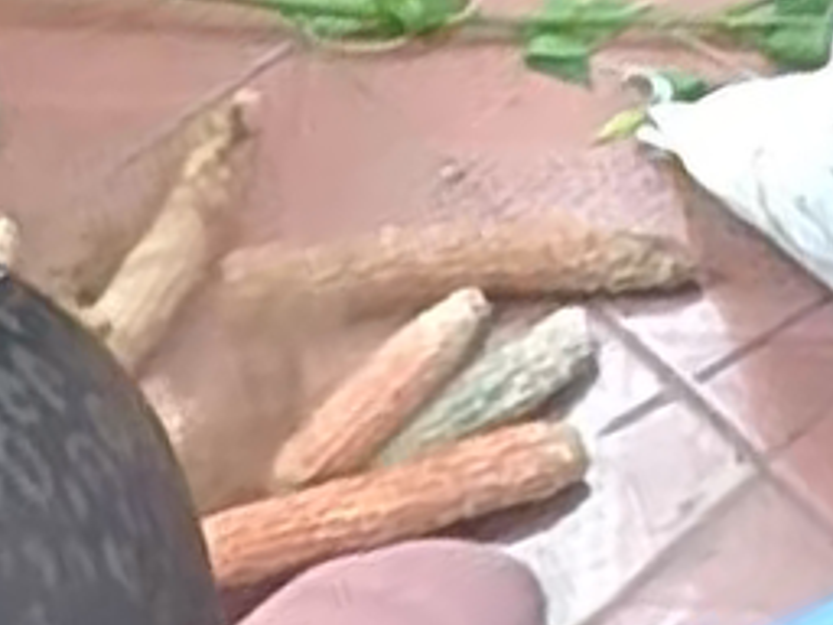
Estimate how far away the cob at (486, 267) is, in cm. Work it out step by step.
Edge pixels: (217, 279), (689, 249)
Real size ≈ 19.8 cm
Apparent size = √((689 − 217)² + (279 − 249)²) = 473 px
Focal length ≈ 2000 px
Depth = focal length × real size / apparent size = 2000 × 19.8 / 473 = 83.7 cm
